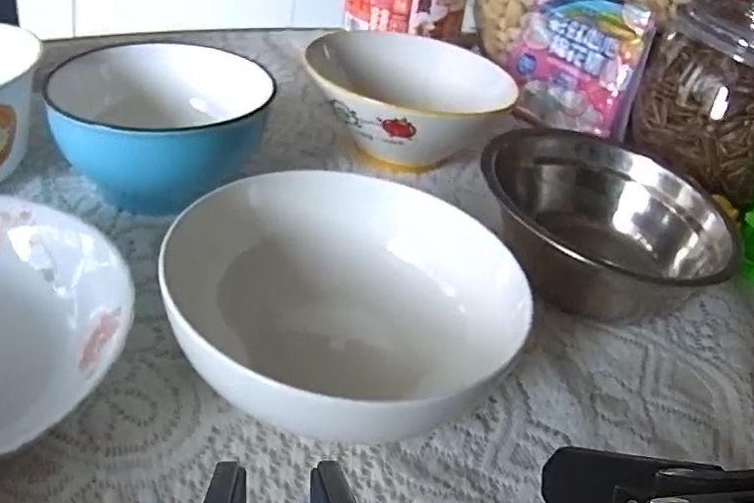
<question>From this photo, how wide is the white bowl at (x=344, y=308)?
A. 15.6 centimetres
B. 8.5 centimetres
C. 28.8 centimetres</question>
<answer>A</answer>
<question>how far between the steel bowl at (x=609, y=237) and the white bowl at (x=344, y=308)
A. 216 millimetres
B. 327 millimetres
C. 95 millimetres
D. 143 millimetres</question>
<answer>A</answer>
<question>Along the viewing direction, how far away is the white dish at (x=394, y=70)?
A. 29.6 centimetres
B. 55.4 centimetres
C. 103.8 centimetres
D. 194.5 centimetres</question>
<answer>B</answer>
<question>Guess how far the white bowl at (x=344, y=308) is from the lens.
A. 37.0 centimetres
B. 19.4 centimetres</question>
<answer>A</answer>
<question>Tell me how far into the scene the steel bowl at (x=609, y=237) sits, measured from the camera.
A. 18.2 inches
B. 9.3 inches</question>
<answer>A</answer>
